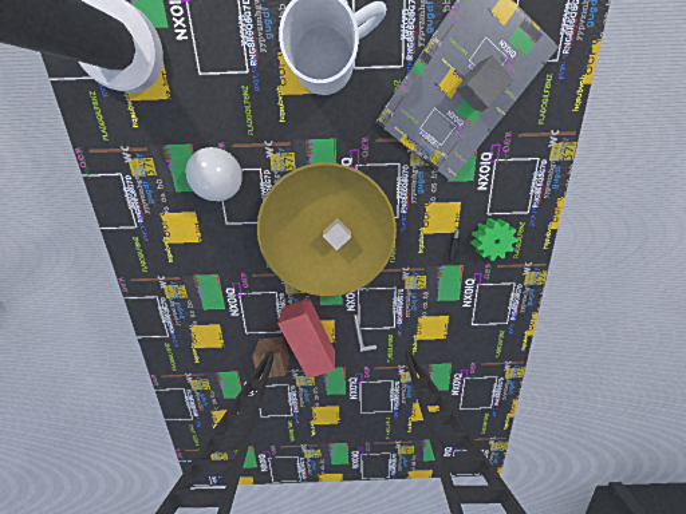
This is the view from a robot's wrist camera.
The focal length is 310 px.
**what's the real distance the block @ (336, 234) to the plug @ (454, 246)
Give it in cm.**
~16.9 centimeters.

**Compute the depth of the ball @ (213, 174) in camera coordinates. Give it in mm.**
~345 millimeters.

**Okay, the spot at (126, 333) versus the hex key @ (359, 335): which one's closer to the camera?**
The hex key @ (359, 335).

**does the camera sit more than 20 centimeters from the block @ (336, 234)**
Yep.

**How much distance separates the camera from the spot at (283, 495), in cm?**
~170.9 centimeters.

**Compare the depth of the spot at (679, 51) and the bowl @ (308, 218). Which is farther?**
The spot at (679, 51).

